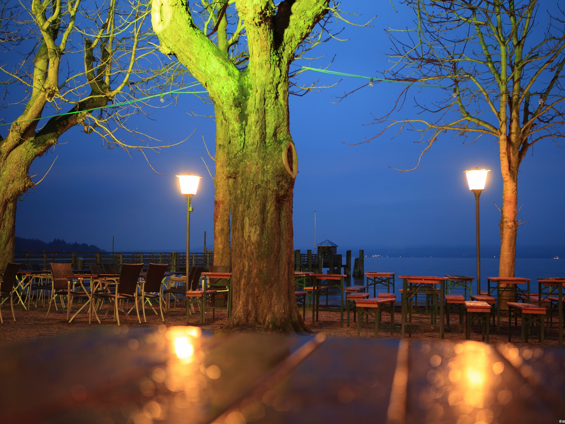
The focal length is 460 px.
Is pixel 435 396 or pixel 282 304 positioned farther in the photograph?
pixel 282 304

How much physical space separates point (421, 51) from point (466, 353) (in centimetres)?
909

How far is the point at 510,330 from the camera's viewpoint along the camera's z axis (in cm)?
537

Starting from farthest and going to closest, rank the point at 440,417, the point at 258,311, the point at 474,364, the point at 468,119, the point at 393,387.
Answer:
the point at 468,119 → the point at 258,311 → the point at 474,364 → the point at 393,387 → the point at 440,417

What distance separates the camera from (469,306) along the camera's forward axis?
5028mm

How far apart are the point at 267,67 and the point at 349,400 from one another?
503 centimetres

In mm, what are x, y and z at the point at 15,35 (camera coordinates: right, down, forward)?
(-6030, -3995, 10623)

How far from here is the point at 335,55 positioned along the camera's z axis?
848 centimetres

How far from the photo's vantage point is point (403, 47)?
9.00 meters

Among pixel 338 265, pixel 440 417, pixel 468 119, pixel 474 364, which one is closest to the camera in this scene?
pixel 440 417

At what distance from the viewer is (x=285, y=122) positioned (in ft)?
17.4

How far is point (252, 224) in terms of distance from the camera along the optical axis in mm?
5179

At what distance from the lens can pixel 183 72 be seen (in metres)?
10.2

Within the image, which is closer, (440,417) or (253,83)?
(440,417)

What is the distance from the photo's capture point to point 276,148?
5125 millimetres

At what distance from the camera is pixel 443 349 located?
0.86 m

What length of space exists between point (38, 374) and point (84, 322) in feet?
23.6

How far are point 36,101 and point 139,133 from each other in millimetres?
2187

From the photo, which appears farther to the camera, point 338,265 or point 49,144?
point 338,265

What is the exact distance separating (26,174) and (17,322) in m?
4.15

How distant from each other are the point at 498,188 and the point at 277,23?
683 cm

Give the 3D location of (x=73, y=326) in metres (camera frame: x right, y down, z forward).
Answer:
(-2.97, 1.62, 6.67)

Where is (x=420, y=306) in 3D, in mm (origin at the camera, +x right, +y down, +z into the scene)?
(2690, 1853, 8968)
